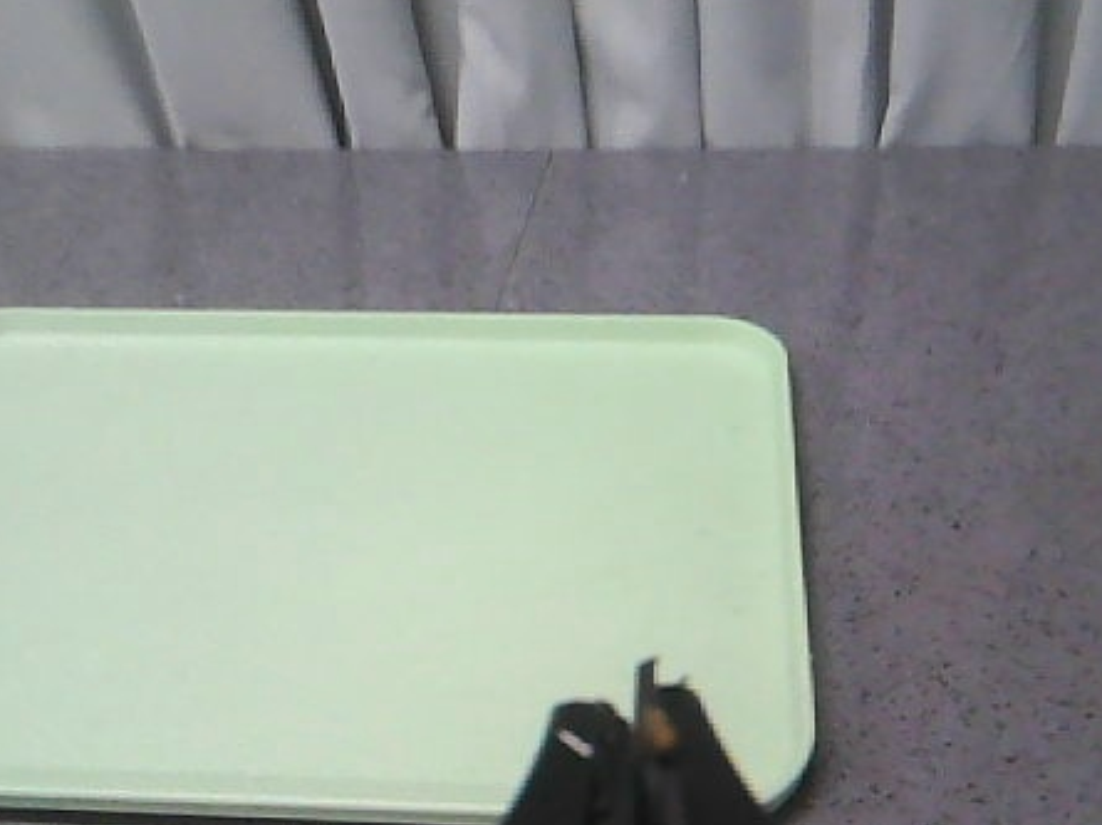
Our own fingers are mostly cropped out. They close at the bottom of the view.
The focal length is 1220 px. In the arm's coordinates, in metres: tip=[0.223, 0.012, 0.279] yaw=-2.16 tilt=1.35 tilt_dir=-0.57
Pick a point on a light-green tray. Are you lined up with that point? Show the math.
Light-green tray: pixel (295, 546)
Spot straight below the gripper: below the picture
Offset right in the picture ~ -0.123 m
Offset up in the picture ~ 0.253 m
Picture right, in the arm's axes = (cos(yaw), sin(yaw)) = (cos(-2.16), sin(-2.16)) = (-0.556, -0.831)
Picture up, in the arm's axes = (-sin(yaw), cos(yaw)) = (0.831, -0.556)
Move = offset right * picture right + offset up * picture up = -0.123 * (-0.556, -0.831) + 0.253 * (0.831, -0.556) = (0.279, -0.038) m
Target = tip + move = (0.223, 0.012) + (0.279, -0.038) = (0.502, -0.026) m
Length of the move = sqrt(0.279**2 + (-0.038)**2) = 0.282 m
Lined up (within 0.02 m)? 0.282 >= 0.02, so no
